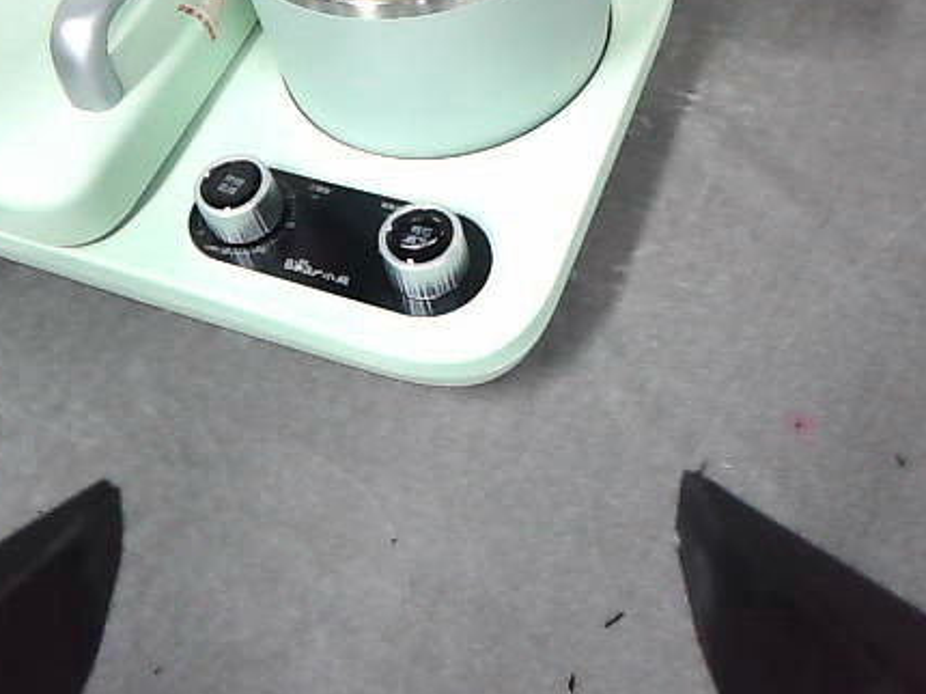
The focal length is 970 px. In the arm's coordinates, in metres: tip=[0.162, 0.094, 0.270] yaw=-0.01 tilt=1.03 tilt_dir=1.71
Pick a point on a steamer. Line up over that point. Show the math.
Steamer: at (446, 54)
Where the gripper would land: below the image
Error right in the image ~ -0.012 m
Error up in the image ~ 0.233 m
Image right, in the arm's axes = (cos(yaw), sin(yaw)) = (cos(-0.01), sin(-0.01)) = (1.000, -0.010)
Image up, in the arm's axes = (-sin(yaw), cos(yaw)) = (0.010, 1.000)
Move = error right * image right + error up * image up = -0.012 * (1.000, -0.010) + 0.233 * (0.010, 1.000) = (-0.010, 0.233) m
Goal = tip + move = (0.162, 0.094) + (-0.010, 0.233) = (0.152, 0.327) m
Distance to move = sqrt((-0.010)**2 + 0.233**2) = 0.233 m
Already lined up (within 0.02 m)? 0.233 >= 0.02, so no
